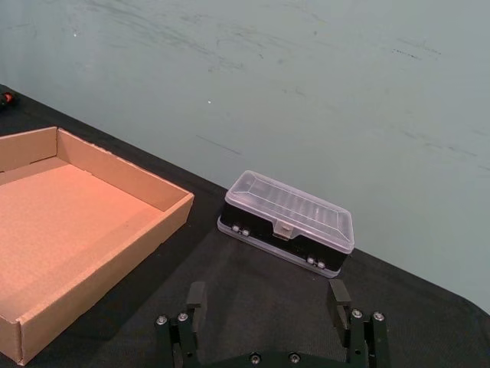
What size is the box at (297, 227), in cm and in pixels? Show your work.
True span ~ 15.5 cm
Opposite edges: (225, 196), (352, 250)
Apparent span = sqrt((352 - 225)**2 + (250 - 196)**2) = 138 px
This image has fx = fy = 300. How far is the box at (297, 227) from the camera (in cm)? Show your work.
Depth = focal length * true span / apparent span = 300 * 15.5 / 138 = 33.7 cm
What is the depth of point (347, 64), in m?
0.575
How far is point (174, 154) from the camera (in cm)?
77.5
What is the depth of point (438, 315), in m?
0.363
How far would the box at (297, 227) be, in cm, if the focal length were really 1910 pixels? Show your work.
Depth = focal length * true span / apparent span = 1910 * 15.5 / 138 = 214.5 cm
